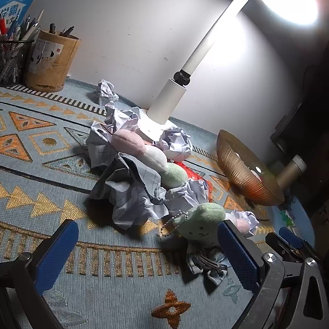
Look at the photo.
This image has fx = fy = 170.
1. How big is the depth gap between the spot at (248, 215) and the green plush at (203, 223)? Answer in centimeters.
Approx. 10.2 cm
2. Not the pixel distance, the real one: how far is the big crumpled paper at (132, 197) from the spot at (86, 196)? Answer in centimeters.
Approx. 5.0 cm
3. the depth at the spot at (252, 216)? Answer in centimeters.
Approx. 24.6 cm
